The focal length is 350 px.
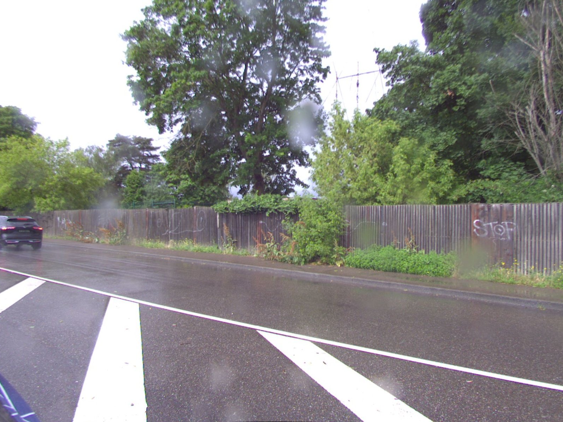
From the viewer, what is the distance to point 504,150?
11891mm

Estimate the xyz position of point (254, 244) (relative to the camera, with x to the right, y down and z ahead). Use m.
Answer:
(-1.14, 1.37, 14.78)

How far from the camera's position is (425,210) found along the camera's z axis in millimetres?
10846

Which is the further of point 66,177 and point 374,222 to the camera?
point 66,177

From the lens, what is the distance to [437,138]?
44.4 ft

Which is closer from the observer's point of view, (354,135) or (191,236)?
(354,135)

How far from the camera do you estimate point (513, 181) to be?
9753mm

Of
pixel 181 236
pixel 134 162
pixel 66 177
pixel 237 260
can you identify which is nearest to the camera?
pixel 237 260

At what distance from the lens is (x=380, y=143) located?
530 inches

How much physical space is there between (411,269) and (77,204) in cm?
3252

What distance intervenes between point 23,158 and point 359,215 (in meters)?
27.0

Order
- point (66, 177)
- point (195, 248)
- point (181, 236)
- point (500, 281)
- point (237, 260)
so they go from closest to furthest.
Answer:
point (500, 281), point (237, 260), point (195, 248), point (181, 236), point (66, 177)

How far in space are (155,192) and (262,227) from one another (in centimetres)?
5717

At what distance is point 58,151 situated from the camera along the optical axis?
32.6 metres

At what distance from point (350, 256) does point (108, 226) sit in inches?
650

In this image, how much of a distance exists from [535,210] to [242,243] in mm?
10282

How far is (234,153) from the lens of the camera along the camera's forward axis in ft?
95.2

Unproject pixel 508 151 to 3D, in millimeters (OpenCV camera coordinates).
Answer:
(7840, -1996, 12203)

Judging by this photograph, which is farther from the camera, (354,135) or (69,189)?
(69,189)

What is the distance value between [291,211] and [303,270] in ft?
8.02

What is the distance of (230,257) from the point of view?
561 inches

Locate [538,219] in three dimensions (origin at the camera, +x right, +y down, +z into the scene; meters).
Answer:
(6.68, 0.23, 9.19)

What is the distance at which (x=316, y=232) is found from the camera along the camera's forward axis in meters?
11.8
